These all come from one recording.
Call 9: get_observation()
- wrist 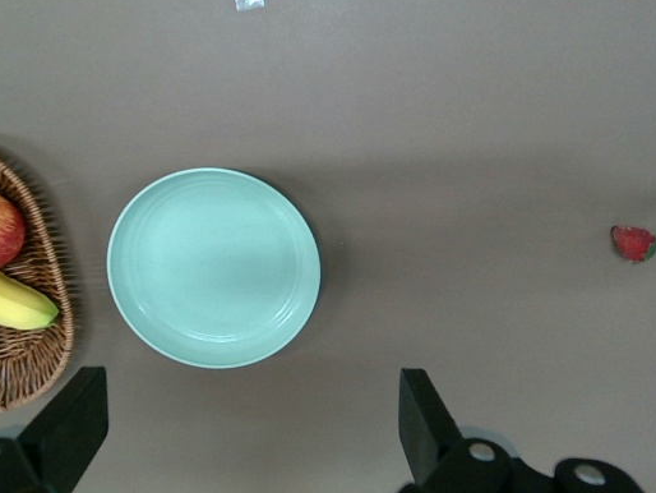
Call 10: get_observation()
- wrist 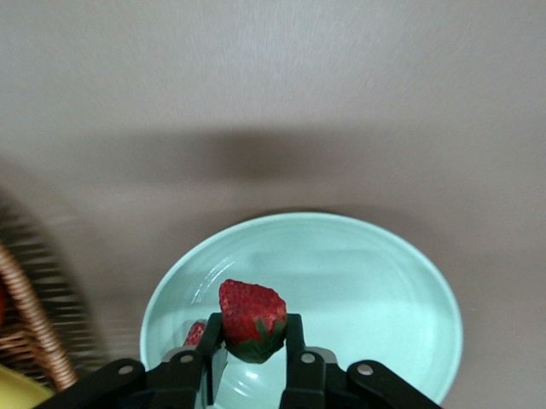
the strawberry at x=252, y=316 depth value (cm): 13.9
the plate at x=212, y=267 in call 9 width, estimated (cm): 19.9
